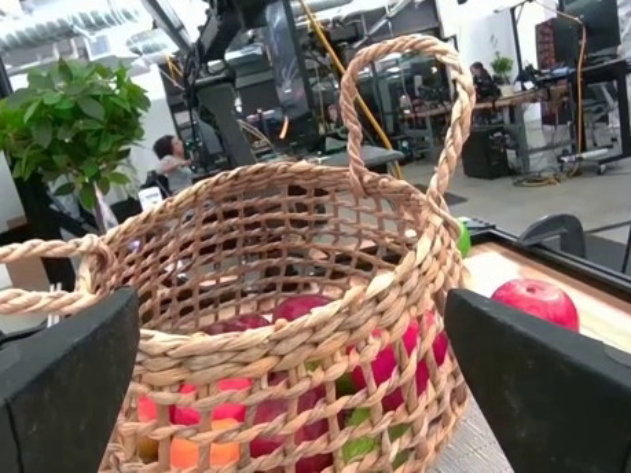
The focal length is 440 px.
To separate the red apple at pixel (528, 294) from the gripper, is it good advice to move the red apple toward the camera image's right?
yes

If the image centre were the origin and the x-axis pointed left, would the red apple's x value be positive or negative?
negative

